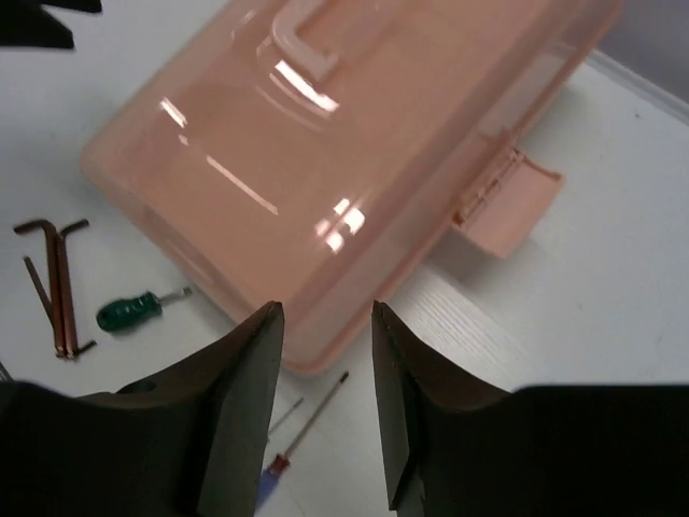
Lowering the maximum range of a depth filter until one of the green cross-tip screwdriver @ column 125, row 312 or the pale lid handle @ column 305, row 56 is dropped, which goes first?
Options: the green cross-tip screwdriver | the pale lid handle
the green cross-tip screwdriver
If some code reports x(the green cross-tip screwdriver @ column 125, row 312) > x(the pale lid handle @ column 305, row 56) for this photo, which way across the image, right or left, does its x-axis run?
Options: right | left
left
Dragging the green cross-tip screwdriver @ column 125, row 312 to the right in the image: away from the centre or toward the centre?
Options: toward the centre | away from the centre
toward the centre
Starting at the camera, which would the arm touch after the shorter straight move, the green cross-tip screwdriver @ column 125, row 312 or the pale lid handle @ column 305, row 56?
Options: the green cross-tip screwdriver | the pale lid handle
the pale lid handle
